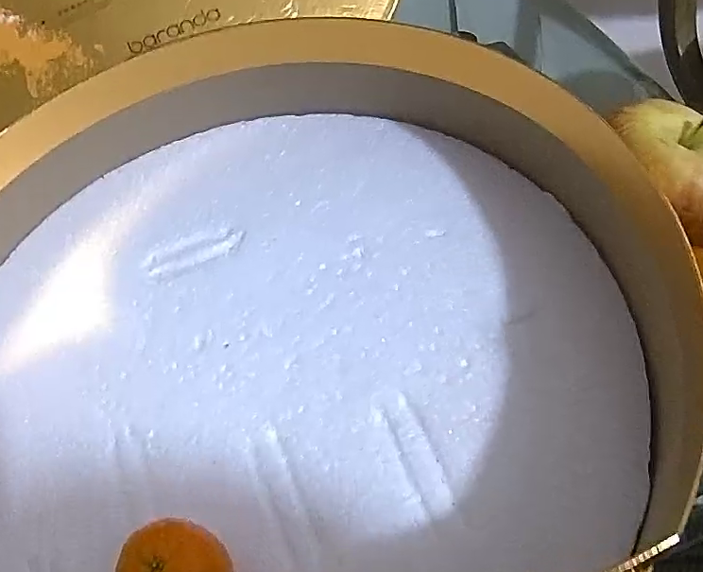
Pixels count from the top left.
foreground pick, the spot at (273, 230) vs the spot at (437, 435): spot at (437, 435)
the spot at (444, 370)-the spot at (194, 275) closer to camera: spot at (444, 370)
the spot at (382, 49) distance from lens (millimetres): 350
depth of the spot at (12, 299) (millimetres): 353
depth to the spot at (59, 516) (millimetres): 273
